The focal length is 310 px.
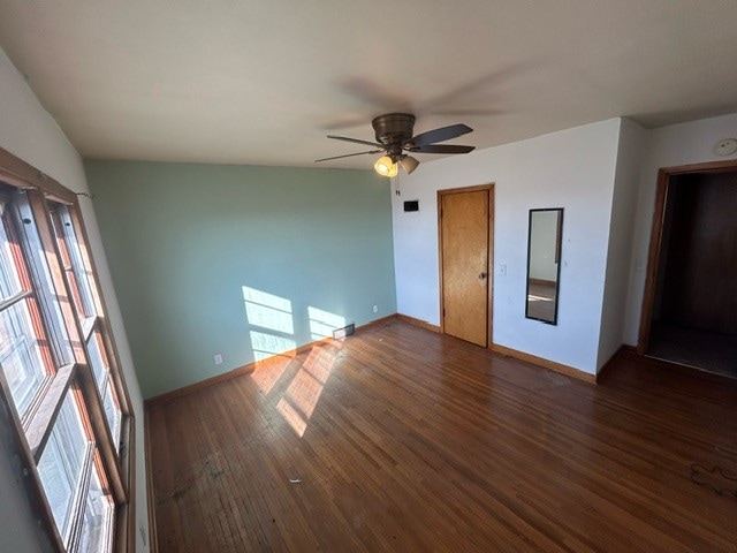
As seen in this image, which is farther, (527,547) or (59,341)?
(527,547)

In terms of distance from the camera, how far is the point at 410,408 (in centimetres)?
287

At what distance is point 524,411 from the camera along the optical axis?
2713 millimetres

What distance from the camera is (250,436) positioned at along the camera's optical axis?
2.66m

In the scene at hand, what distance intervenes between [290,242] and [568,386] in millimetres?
3422

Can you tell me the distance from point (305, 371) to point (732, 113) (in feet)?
15.5

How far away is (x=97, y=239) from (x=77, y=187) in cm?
52

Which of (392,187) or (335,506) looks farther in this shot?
(392,187)

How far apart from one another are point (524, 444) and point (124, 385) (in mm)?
3007

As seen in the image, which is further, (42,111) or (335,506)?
(335,506)

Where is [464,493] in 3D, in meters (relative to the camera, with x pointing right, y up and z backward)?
(0.63, -1.41, -2.00)

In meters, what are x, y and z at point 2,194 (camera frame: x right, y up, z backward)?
(-1.35, 0.30, -1.14)

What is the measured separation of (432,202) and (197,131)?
2906mm

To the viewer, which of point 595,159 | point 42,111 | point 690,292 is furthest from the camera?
point 690,292

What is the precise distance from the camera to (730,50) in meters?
1.47

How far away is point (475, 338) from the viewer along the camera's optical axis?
405 cm

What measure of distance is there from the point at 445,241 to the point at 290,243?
204 cm

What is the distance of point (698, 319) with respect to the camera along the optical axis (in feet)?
13.1

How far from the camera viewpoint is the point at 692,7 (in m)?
1.14

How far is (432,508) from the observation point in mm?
1919

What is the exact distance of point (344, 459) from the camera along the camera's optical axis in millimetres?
2354

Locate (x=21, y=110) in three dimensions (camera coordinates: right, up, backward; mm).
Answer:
(-1393, 668, -1234)

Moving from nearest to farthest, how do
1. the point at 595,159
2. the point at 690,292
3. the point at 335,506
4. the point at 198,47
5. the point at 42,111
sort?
1. the point at 198,47
2. the point at 42,111
3. the point at 335,506
4. the point at 595,159
5. the point at 690,292
